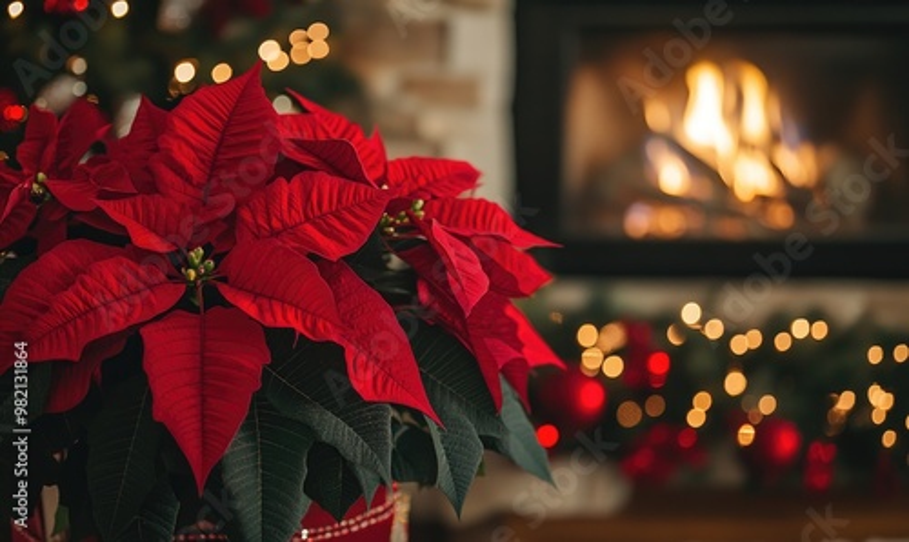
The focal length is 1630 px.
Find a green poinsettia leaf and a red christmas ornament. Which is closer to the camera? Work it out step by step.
Green poinsettia leaf: at (455, 410), depth ≈ 103.6 cm
Red christmas ornament: at (775, 448), depth ≈ 190.8 cm
Compare the depths: 103.6 < 190.8
Closer to the camera: green poinsettia leaf
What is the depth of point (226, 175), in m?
1.03
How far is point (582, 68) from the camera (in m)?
2.16
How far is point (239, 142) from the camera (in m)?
1.03
